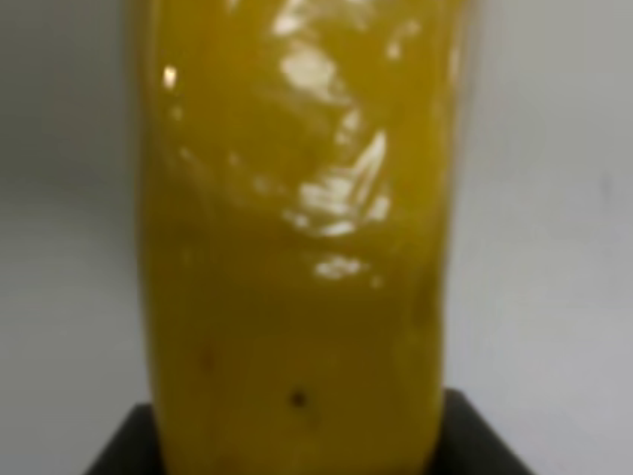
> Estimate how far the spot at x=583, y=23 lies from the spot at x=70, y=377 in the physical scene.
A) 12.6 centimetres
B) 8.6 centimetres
A
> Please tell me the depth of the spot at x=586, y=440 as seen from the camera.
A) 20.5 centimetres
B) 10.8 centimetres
A
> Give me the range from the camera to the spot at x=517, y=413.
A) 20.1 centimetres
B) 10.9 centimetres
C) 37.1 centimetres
A
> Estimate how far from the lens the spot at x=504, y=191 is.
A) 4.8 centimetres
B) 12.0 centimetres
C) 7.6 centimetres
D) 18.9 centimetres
D
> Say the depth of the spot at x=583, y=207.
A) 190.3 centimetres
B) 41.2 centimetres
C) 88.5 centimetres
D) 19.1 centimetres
D
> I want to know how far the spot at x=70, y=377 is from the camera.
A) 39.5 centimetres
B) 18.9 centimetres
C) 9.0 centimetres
B
